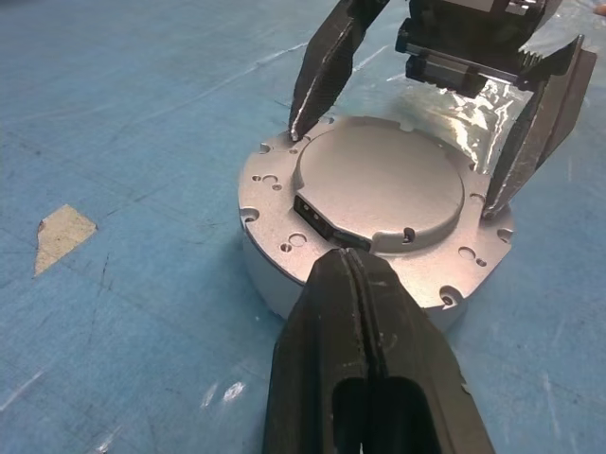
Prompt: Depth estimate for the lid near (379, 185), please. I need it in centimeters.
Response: 11.9

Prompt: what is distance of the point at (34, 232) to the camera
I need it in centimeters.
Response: 15.3

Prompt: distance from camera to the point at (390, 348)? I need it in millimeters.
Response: 62

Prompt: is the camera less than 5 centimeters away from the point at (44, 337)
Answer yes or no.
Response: no

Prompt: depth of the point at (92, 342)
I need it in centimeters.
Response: 12.2

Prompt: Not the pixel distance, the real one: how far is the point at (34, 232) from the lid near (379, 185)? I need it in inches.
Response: 5.5

